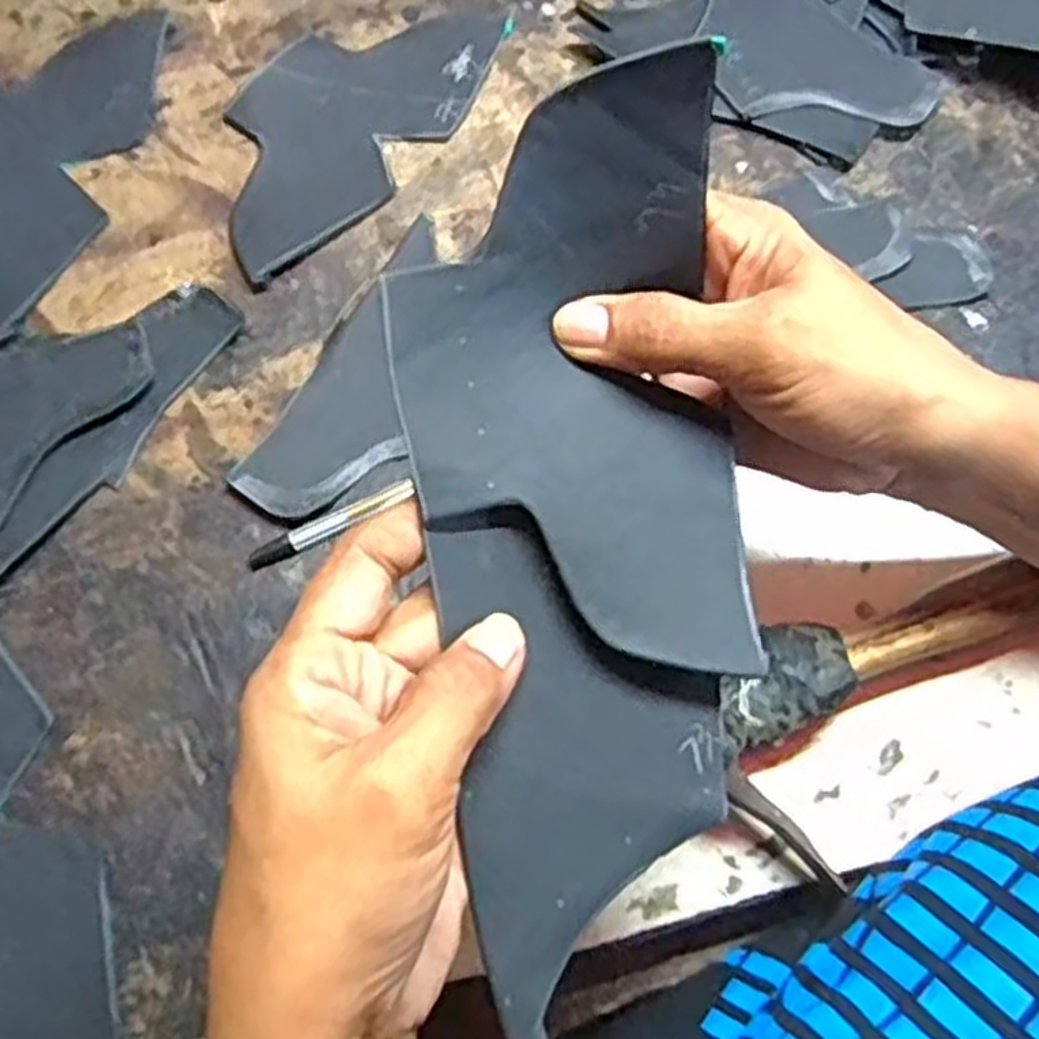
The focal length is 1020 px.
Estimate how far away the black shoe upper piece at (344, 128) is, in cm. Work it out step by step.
Endpoints: (230, 214), (511, 22)
True span: about 16.1 cm
Span in the image = sqrt((511 - 230)^2 + (214 - 22)^2) = 340 px
Depth = focal length * true span / span in the image = 1020 * 16.1 / 340 = 48.3 cm
